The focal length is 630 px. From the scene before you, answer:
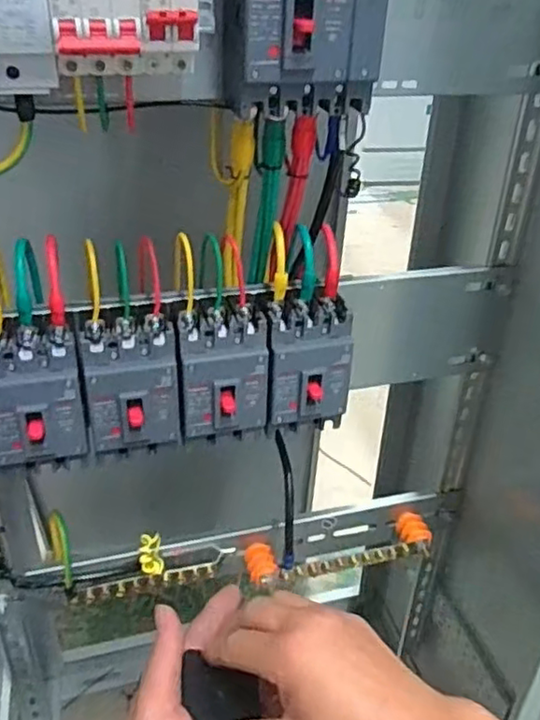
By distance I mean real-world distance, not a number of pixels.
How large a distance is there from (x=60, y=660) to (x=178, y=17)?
0.957 m

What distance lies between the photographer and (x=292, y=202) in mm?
532

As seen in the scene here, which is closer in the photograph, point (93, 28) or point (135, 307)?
point (93, 28)

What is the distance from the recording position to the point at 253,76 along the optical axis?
0.413m

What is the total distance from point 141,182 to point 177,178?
4.3cm

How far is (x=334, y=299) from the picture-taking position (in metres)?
0.567

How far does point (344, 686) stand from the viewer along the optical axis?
37.2 cm

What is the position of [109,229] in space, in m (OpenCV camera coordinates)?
(-0.189, -0.156, 0.730)

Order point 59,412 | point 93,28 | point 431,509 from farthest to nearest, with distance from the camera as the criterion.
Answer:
point 431,509 → point 59,412 → point 93,28

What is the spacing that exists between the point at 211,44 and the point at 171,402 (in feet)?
0.935

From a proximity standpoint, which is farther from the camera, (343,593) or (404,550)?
(343,593)

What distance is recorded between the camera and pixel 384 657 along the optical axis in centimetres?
38.8

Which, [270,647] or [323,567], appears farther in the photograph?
[323,567]

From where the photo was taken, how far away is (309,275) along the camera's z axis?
55.6cm

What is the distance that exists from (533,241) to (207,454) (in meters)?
0.708

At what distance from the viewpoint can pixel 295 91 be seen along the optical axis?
1.426 ft

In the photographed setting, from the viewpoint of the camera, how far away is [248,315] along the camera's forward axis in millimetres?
554

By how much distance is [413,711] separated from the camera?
0.364 m

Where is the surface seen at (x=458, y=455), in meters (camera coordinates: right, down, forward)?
(0.229, 0.114, 0.784)

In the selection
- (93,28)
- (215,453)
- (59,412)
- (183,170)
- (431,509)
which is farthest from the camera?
(215,453)

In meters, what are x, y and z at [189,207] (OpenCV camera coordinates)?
(-0.098, -0.185, 0.744)

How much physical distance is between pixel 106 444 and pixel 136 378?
0.227ft

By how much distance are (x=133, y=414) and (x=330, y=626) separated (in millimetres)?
228
